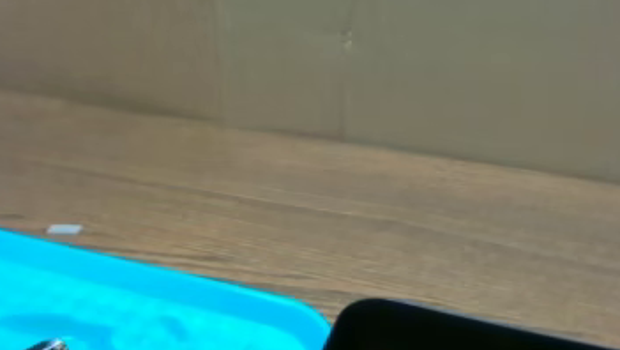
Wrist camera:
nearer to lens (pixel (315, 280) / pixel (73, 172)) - pixel (315, 280)
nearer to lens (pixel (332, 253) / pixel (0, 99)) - pixel (332, 253)
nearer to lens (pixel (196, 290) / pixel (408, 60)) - pixel (196, 290)
